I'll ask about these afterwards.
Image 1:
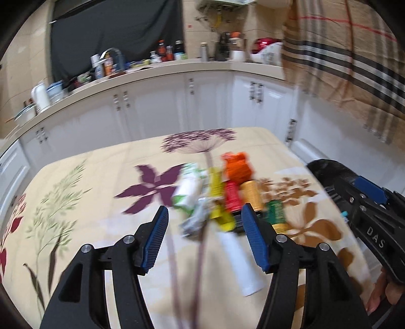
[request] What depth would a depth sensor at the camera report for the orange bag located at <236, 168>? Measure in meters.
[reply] 0.216
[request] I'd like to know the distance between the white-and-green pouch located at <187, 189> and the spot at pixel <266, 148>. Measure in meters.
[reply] 0.199
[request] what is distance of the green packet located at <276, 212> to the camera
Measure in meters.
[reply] 0.165
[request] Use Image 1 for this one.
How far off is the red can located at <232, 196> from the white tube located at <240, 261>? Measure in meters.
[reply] 0.081
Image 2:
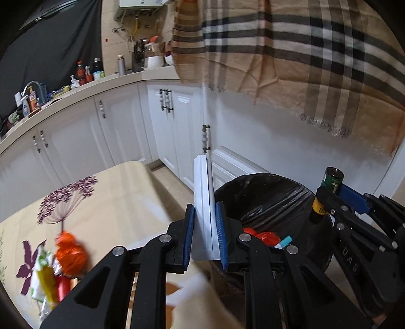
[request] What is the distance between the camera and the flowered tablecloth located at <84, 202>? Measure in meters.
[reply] 0.199
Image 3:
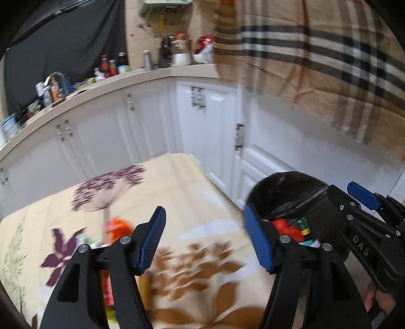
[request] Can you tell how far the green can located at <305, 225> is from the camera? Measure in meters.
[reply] 0.326
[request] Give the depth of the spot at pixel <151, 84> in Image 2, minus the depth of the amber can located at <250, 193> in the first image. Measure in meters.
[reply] 0.599
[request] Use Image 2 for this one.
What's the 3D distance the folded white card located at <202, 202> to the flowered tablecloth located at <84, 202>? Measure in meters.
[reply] 0.220
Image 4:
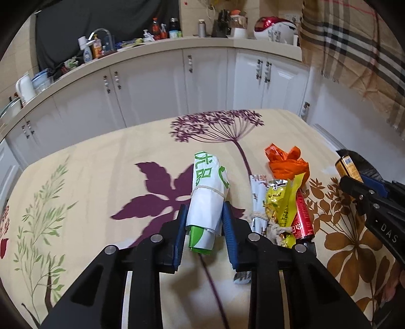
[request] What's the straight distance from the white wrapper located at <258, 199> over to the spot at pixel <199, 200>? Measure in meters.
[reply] 0.063
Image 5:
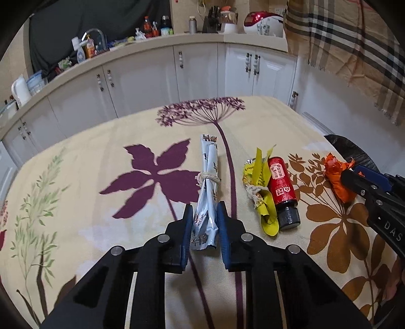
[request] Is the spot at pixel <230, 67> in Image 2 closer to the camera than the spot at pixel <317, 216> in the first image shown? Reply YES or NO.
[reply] NO.
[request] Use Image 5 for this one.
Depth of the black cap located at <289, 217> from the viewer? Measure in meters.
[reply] 0.110
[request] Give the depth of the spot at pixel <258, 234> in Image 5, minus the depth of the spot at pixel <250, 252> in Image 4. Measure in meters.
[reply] 0.048
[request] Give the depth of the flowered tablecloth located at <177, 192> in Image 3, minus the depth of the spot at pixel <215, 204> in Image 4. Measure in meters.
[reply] 0.125
